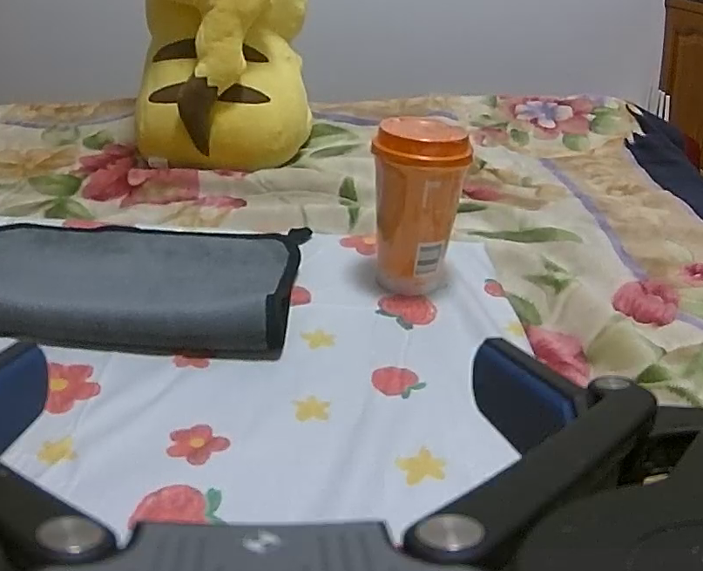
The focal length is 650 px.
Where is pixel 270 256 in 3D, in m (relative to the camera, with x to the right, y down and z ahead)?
(-0.071, -0.025, 0.561)

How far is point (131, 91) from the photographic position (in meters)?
1.74

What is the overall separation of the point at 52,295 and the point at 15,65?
1.59 meters

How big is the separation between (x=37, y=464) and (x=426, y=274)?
0.33 m

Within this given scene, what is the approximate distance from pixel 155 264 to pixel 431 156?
0.803ft

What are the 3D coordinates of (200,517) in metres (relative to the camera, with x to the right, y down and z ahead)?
(-0.074, 0.122, 0.314)

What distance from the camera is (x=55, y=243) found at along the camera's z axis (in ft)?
1.80

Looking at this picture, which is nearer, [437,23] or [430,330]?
[430,330]

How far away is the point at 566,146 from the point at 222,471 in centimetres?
81.5

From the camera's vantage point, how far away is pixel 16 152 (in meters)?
0.86

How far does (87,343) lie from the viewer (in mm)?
435

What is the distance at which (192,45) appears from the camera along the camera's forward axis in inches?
30.01

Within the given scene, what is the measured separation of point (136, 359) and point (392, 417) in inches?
7.00

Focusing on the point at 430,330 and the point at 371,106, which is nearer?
the point at 430,330

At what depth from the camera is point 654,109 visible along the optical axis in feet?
5.94

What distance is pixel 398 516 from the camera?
0.33 meters

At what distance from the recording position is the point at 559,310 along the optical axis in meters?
0.55

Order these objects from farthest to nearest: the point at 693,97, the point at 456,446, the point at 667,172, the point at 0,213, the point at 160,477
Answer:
the point at 693,97 > the point at 667,172 > the point at 0,213 > the point at 456,446 > the point at 160,477

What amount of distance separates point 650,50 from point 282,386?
1.83 m

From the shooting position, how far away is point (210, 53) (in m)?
0.72

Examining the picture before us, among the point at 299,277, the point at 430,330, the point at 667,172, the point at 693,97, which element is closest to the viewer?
the point at 430,330

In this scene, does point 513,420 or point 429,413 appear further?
point 429,413

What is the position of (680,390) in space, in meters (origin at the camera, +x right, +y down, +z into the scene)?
(0.248, 0.085, 0.436)
